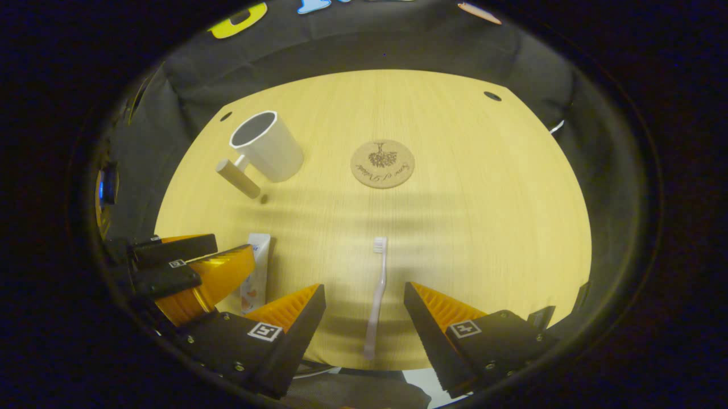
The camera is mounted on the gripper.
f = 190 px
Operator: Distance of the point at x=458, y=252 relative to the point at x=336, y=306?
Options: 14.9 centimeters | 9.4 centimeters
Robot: 14.9 centimeters
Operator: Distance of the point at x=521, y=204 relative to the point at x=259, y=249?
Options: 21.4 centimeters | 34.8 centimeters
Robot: 34.8 centimeters
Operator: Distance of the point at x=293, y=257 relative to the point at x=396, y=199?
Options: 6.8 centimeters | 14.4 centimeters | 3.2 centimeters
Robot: 14.4 centimeters
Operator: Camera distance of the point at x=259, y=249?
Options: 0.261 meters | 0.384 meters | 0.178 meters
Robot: 0.178 meters
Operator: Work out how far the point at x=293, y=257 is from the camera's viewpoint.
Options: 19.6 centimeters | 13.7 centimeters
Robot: 19.6 centimeters
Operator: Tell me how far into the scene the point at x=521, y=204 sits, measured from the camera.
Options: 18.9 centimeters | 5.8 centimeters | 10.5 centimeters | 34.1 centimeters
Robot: 18.9 centimeters
